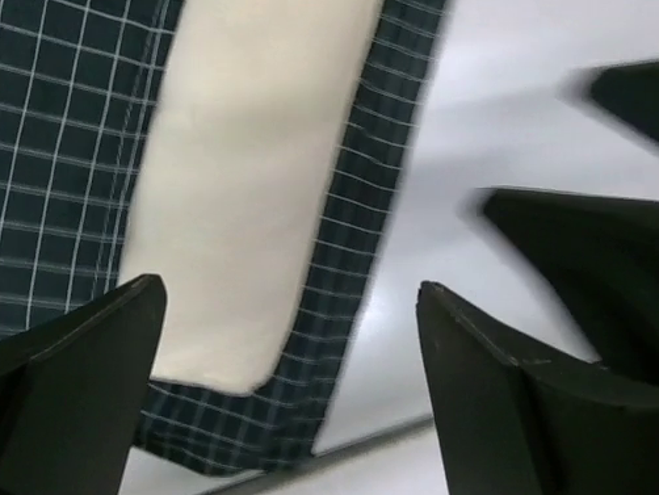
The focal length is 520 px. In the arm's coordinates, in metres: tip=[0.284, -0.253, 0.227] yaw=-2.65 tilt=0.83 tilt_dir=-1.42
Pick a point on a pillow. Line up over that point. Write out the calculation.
Pillow: pixel (250, 163)
Going straight down, the gripper lands at: (214, 236)
Offset right in the picture ≈ 0.019 m
Offset up in the picture ≈ 0.038 m
Picture right, in the arm's axes = (cos(yaw), sin(yaw)) = (cos(-2.65), sin(-2.65)) = (-0.882, -0.472)
Picture up, in the arm's axes = (-sin(yaw), cos(yaw)) = (0.472, -0.882)
Move = offset right × picture right + offset up × picture up = 0.019 × (-0.882, -0.472) + 0.038 × (0.472, -0.882) = (0.001, -0.042) m
Target = tip + move = (0.284, -0.253) + (0.001, -0.042) = (0.285, -0.295) m
Distance to move = √(0.001² + (-0.042)²) = 0.042 m
Lined up before moving (within 0.02 m)? 0.042 ≥ 0.02, so no
